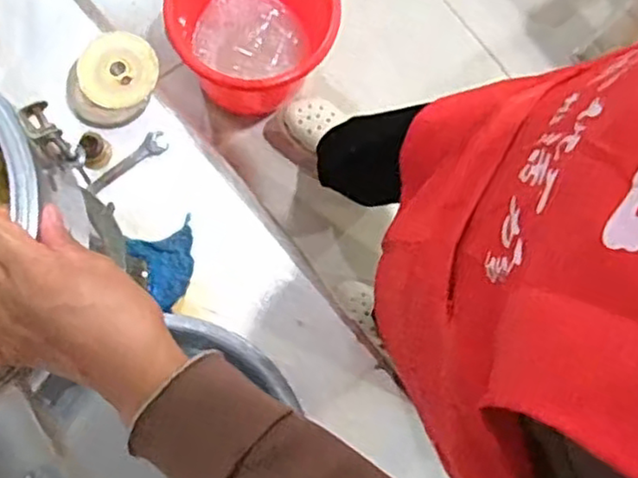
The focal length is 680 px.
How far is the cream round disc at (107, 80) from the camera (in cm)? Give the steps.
Opposite edges: (113, 31), (113, 128)
True size ~ 12.0 cm
Apparent size = 128 - 31 = 97 px
Distance from the camera = focal length * true size / apparent size = 680 * 12.0 / 97 = 84.1 cm
